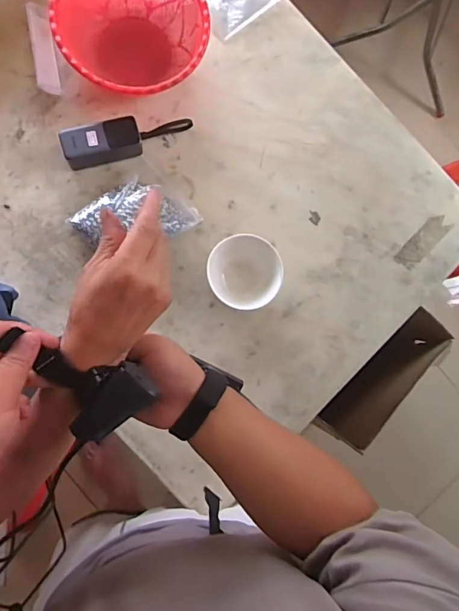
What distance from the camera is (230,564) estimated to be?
0.424m

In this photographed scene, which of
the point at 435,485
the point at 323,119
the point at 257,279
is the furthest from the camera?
the point at 435,485

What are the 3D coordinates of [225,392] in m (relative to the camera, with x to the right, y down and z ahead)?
(-0.004, 0.086, 0.437)

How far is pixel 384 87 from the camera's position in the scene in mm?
1774

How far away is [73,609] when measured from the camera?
1.388 feet

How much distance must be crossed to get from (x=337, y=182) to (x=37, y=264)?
22.69 inches

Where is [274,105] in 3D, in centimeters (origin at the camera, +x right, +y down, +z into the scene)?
(8.8, -38.9, 86.1)

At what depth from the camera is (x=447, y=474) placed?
5.395 ft

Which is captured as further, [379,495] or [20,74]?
[379,495]

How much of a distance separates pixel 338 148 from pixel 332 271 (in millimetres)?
243

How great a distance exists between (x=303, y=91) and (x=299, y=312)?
436 mm

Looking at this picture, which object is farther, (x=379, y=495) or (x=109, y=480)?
(x=379, y=495)

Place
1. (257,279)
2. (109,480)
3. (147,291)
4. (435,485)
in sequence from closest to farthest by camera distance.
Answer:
(147,291) → (257,279) → (109,480) → (435,485)

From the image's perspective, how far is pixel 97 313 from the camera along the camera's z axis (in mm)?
354

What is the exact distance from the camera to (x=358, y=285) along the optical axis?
84.9 centimetres

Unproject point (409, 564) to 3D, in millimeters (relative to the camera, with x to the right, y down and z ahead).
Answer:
(144, 207, 355)

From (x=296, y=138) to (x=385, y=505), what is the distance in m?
1.529

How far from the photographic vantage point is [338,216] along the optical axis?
2.783ft

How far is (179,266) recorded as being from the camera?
797mm

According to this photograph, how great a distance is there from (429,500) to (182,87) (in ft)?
5.501

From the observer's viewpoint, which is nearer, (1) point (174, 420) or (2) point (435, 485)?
(1) point (174, 420)

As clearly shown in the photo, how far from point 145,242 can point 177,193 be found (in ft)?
1.565

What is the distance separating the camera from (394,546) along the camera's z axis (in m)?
0.372
